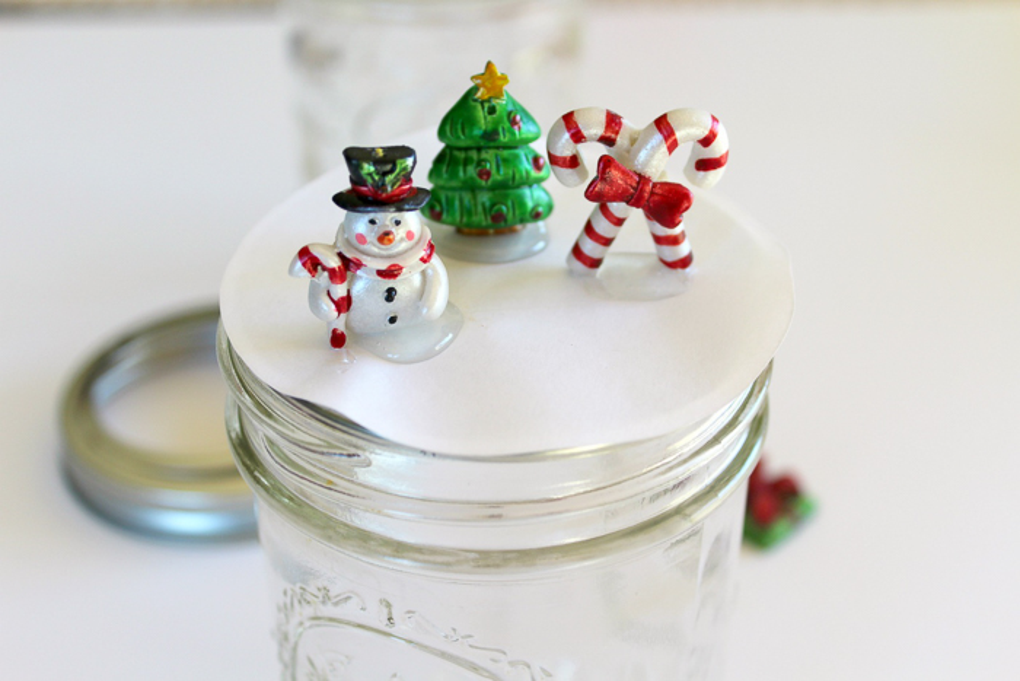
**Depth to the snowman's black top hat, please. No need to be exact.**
21cm

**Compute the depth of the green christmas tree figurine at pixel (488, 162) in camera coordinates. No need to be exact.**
23cm

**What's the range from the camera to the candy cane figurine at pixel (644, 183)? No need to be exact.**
22cm

